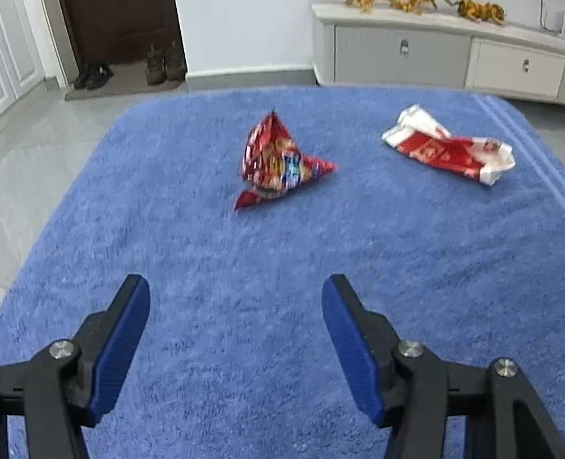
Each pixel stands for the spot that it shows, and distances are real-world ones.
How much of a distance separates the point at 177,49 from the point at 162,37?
382 millimetres

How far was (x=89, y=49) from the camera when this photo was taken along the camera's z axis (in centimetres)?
189.5

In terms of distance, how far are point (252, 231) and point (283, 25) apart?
54.42 inches

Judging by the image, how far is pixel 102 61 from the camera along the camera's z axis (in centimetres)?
196.4

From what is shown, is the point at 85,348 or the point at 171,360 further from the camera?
the point at 171,360

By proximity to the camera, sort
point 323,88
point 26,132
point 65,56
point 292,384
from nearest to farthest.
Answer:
point 292,384
point 323,88
point 26,132
point 65,56

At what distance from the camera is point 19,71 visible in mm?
1533

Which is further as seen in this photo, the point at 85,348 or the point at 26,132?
the point at 26,132

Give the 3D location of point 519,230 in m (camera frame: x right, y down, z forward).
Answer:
(0.221, 0.008, 0.269)

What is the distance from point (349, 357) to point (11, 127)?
2.211 m

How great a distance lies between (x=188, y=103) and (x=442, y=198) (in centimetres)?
34.8

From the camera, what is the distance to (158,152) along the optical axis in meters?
0.369

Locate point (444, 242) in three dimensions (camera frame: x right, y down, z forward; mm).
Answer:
(134, 13, 267)

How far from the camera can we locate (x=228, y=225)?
0.948ft

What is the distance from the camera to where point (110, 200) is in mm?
314

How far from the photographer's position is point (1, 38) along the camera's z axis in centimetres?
129.7

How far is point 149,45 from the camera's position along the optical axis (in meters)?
1.893

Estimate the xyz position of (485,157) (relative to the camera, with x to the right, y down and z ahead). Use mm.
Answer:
(210, -66, 306)

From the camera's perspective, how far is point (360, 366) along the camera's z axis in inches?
3.30

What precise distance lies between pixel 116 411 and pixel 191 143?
29.4 centimetres

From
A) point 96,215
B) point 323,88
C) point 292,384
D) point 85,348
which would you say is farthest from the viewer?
point 323,88

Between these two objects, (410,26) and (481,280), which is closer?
(481,280)

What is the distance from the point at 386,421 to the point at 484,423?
0.025 meters
